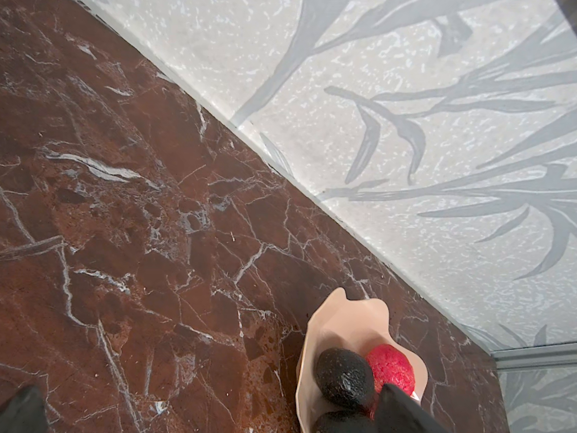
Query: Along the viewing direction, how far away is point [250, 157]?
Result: 21 inches.
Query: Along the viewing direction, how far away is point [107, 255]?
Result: 12 inches.
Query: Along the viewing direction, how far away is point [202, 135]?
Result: 18 inches.
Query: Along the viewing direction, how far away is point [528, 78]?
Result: 19 inches.
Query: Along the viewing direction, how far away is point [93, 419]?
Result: 10 inches.
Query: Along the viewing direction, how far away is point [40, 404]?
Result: 3 inches.
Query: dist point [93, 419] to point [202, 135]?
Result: 13 inches.
